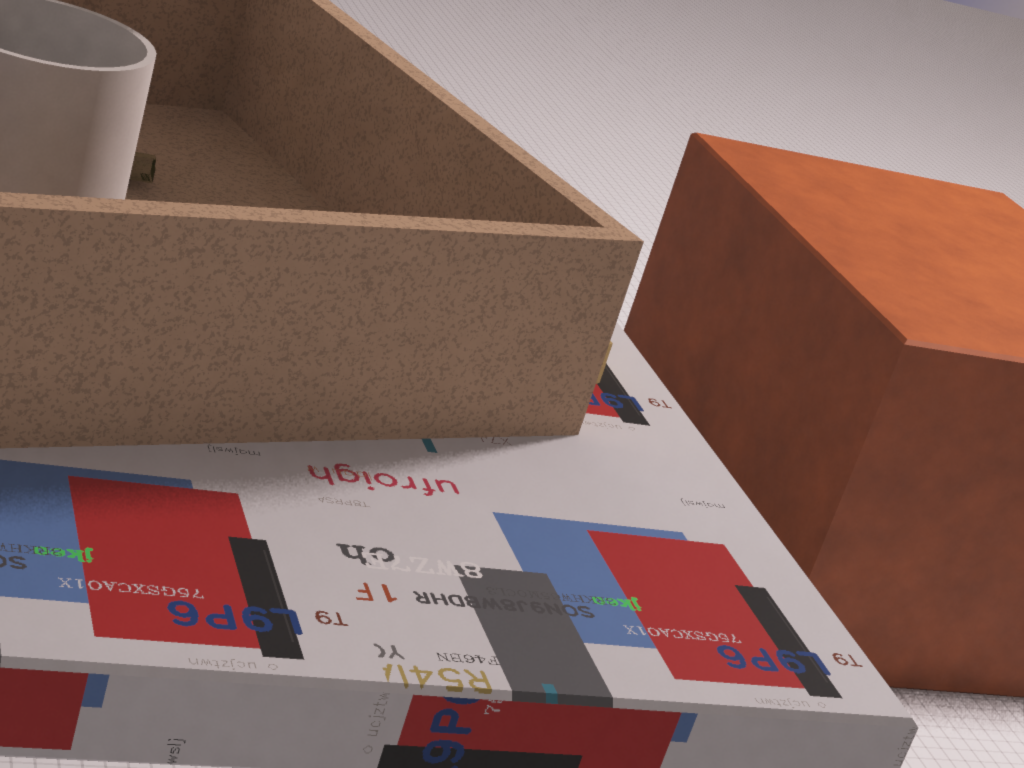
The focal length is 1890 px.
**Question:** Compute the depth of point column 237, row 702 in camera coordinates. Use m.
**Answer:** about 0.477 m

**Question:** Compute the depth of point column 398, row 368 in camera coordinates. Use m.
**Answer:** about 0.603 m

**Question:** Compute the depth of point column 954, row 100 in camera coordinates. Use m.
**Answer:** about 4.653 m

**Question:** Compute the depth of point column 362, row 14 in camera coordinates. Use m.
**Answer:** about 3.744 m

